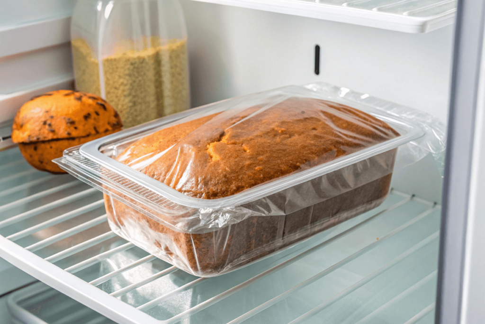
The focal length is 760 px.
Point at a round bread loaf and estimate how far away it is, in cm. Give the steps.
Position in the image: (61, 124)
Opposite edges: (13, 141), (112, 107)
Size in pixels = sqrt((112 - 13)^2 + (141 - 107)^2) = 105 px
True size ≈ 8.9 cm
Distance = focal length * true size / size in pixels = 760 * 8.9 / 105 = 64.4 cm
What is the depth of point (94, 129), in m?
0.650
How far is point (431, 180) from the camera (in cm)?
64.6
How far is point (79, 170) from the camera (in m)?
0.553
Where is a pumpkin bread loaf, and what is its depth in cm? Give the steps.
Position in the image: (250, 165)
Opposite edges: (109, 219), (398, 134)
Size in pixels = sqrt((398 - 109)^2 + (219 - 134)^2) = 301 px
True size ≈ 21.4 cm
Distance = focal length * true size / size in pixels = 760 * 21.4 / 301 = 54.0 cm
